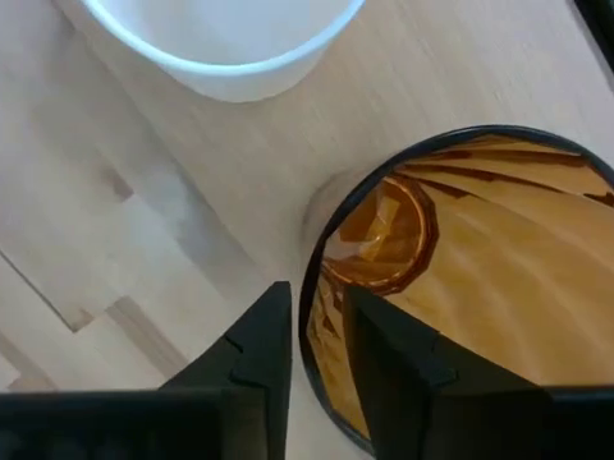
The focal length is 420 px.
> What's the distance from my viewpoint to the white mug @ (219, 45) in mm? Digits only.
187
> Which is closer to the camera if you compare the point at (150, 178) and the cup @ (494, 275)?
cup @ (494, 275)
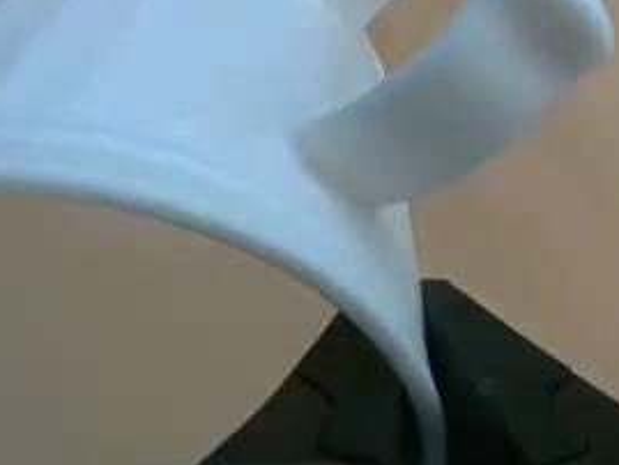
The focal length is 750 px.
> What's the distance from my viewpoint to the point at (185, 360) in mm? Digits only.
139
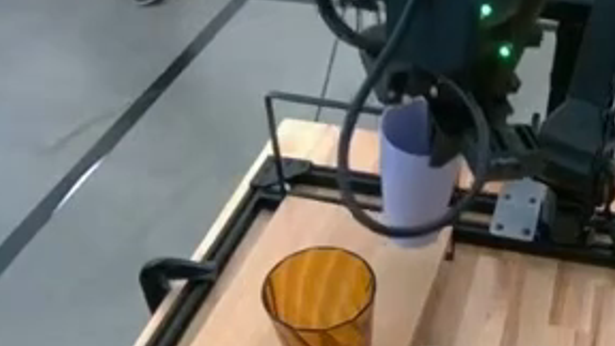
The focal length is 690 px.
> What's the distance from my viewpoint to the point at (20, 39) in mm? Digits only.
3128
